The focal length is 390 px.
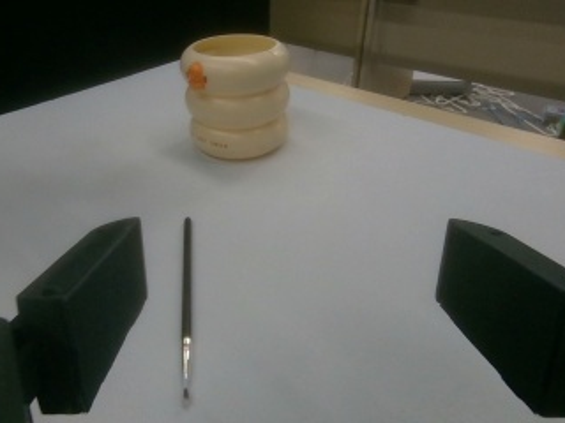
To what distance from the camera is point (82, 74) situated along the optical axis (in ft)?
3.744

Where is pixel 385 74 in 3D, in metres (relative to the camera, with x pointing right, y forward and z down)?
(0.567, 2.166, -0.759)

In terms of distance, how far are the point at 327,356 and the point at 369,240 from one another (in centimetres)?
10.6

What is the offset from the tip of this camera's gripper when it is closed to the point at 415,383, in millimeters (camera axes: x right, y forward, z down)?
(68, 90, 82)

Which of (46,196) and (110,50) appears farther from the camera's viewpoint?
(110,50)

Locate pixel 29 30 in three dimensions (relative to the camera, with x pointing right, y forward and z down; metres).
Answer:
(-0.683, 0.980, -0.488)

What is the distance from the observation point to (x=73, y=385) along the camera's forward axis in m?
0.065

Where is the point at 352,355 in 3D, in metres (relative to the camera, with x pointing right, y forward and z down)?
(0.038, 0.215, 0.079)

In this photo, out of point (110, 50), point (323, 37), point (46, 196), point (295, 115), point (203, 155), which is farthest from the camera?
point (323, 37)

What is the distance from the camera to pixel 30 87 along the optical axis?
1.030 m

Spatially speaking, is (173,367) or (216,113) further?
(216,113)

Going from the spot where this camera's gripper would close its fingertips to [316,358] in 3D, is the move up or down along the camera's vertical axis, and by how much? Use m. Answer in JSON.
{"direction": "down", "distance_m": 0.074}

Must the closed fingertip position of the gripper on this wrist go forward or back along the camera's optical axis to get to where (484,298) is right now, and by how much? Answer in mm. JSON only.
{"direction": "back", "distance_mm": 26}

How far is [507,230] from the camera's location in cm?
30.4

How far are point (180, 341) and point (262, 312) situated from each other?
51 millimetres

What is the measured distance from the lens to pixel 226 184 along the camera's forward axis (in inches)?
13.71

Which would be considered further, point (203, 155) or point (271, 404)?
point (203, 155)

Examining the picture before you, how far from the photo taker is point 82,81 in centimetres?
114.9

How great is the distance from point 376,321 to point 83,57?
4.053 ft

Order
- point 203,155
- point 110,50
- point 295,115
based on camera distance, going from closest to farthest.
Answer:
point 203,155, point 295,115, point 110,50

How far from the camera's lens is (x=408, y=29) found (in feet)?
5.788

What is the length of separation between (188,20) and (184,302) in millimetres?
1424

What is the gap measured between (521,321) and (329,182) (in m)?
0.279

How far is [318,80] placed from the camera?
644 millimetres

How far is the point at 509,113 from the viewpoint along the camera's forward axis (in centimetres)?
230.2

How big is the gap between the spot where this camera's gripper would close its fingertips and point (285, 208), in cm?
20.7
